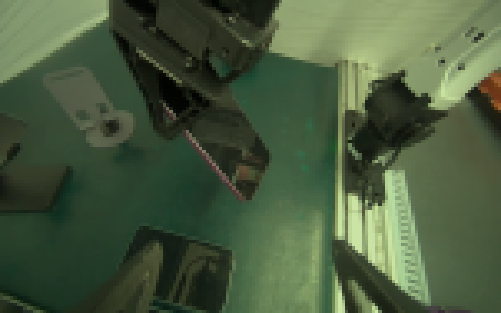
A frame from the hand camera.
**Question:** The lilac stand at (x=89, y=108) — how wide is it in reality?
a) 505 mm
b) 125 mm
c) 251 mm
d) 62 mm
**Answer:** d

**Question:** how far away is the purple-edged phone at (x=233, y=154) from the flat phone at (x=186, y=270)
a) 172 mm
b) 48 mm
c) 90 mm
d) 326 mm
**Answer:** a

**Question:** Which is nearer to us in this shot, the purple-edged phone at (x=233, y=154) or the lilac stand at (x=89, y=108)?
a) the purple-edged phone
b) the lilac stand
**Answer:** a

